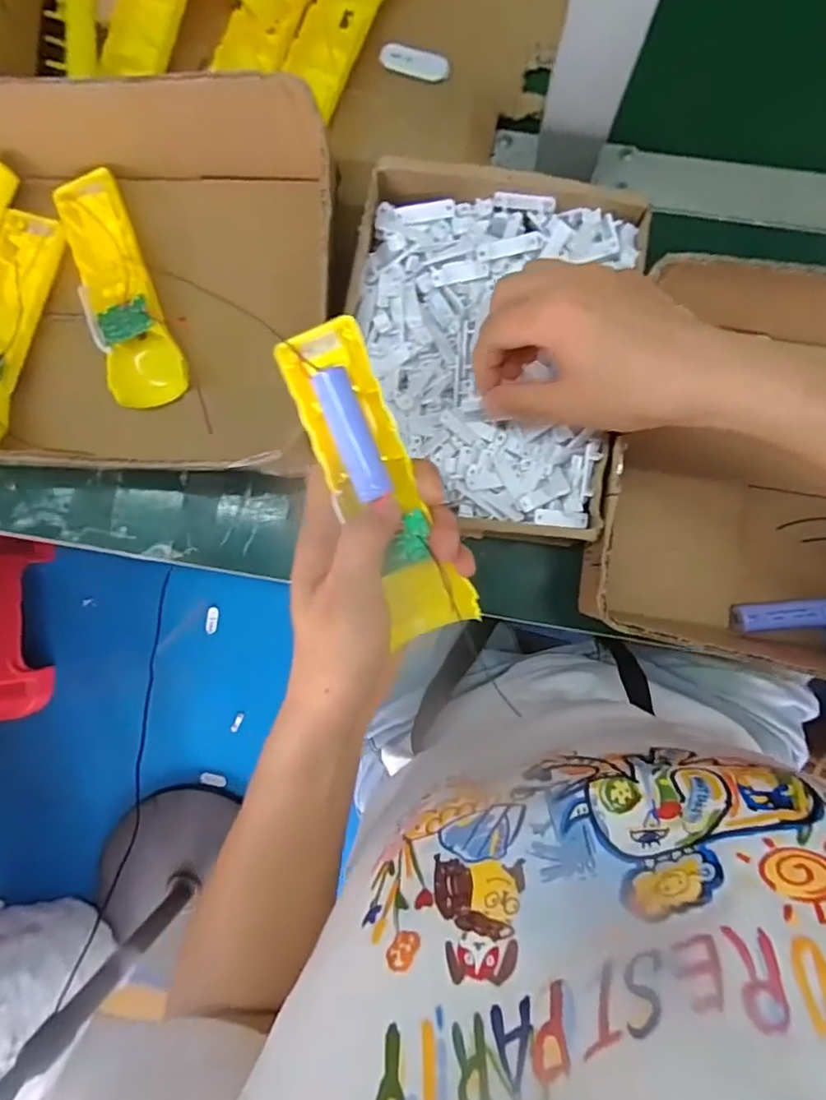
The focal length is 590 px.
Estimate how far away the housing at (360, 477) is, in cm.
29.3
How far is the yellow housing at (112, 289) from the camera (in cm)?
40.3
